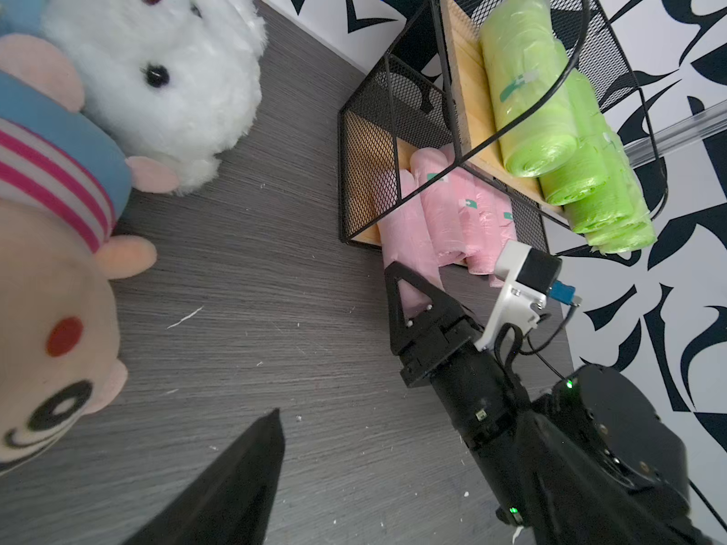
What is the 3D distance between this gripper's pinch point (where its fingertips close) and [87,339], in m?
0.138

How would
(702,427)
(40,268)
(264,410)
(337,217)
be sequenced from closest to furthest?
1. (40,268)
2. (264,410)
3. (337,217)
4. (702,427)

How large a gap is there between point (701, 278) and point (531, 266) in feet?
1.850

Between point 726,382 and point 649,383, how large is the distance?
0.348ft

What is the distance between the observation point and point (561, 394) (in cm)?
16.6

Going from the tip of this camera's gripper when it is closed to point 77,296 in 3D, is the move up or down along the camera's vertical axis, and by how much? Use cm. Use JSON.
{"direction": "up", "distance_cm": 3.8}

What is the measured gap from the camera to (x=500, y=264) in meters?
0.241

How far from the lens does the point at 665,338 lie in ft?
1.741

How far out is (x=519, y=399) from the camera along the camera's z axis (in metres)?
0.218

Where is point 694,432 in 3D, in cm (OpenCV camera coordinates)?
(58.0, 26.2, 48.2)

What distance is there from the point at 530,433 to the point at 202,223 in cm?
25.1

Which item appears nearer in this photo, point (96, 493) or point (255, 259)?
point (96, 493)

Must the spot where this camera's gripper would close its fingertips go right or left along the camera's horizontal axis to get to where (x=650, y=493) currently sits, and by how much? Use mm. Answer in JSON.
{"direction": "right", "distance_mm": 133}

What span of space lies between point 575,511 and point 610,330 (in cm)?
72.2

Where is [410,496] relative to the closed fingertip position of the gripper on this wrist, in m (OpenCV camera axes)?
(0.039, 0.160, 0.209)

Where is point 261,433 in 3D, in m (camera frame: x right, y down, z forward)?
(-0.029, 0.044, 0.094)

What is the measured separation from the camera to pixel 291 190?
306 millimetres

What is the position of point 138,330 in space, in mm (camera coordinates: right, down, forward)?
(-144, 35, 215)

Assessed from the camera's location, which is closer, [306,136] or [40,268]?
[40,268]

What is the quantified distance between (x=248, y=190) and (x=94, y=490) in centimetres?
20.7

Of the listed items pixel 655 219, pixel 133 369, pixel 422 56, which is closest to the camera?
pixel 133 369

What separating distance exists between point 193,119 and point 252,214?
3.42 inches

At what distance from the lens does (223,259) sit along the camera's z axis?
0.832ft

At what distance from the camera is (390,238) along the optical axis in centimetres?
30.5

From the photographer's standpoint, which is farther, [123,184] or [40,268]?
[123,184]

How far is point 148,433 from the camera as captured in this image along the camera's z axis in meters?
0.207

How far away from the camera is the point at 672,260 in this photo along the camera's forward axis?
536 millimetres
